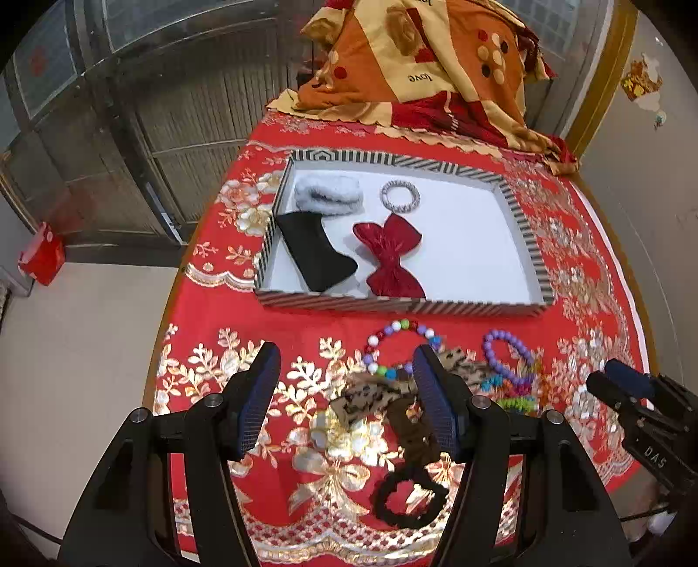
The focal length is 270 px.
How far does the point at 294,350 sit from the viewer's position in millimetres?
245

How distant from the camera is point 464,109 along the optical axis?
477 mm

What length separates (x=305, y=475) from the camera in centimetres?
18.9

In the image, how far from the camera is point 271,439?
203 mm

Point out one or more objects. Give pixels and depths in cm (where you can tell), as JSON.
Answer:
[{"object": "red bow", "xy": [391, 253], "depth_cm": 27.7}, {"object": "purple bead bracelet", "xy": [508, 356]}, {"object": "silver bracelet", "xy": [400, 195]}, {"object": "black scrunchie", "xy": [408, 495], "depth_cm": 18.0}, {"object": "striped tray", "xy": [393, 305], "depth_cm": 24.7}, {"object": "red bag", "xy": [42, 253]}]

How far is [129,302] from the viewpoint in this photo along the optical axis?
3.607ft

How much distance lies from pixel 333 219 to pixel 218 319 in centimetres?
17.9

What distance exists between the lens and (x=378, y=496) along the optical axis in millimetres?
176

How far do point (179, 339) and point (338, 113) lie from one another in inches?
19.13

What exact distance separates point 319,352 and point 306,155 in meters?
0.271

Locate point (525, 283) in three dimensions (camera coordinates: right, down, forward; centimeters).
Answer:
(23.3, -0.2, 29.3)

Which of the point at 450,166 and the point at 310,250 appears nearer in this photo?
the point at 310,250

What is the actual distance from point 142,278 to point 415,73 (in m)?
1.523

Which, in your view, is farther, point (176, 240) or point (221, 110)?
point (176, 240)

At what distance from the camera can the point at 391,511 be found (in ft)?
0.564

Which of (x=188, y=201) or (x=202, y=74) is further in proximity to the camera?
(x=188, y=201)

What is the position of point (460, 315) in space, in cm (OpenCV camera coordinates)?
(12.5, 3.2, 27.1)

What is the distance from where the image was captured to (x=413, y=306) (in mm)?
248
